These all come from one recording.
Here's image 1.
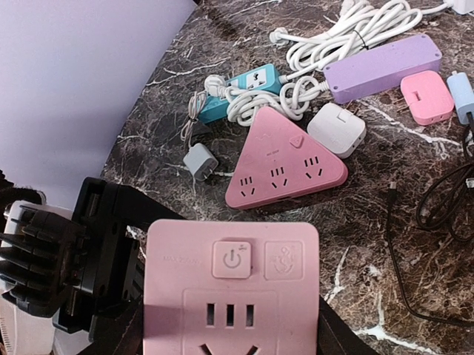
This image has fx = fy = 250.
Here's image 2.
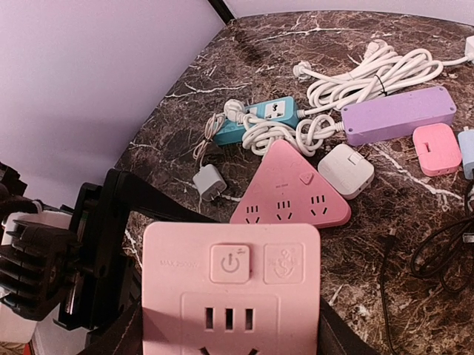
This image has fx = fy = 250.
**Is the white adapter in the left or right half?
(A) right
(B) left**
(A)

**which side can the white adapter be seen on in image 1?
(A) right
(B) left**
(A)

